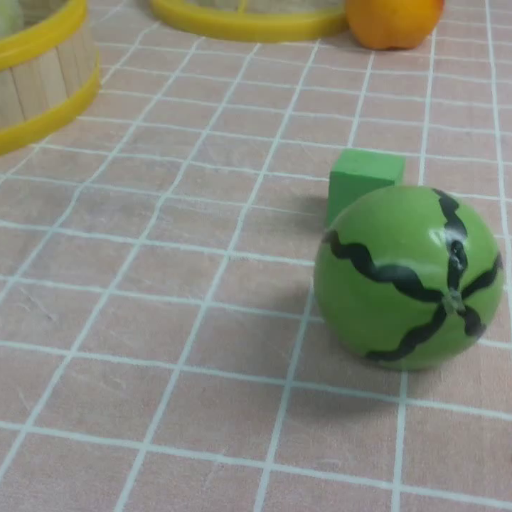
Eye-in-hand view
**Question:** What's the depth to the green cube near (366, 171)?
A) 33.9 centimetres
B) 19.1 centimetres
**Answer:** A

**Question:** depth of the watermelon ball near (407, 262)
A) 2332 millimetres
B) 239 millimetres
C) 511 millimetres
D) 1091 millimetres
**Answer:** B

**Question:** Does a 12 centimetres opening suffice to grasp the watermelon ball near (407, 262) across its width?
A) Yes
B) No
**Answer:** A

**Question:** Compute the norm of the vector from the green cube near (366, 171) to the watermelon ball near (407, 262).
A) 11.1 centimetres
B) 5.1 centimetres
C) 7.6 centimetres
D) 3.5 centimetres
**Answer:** A

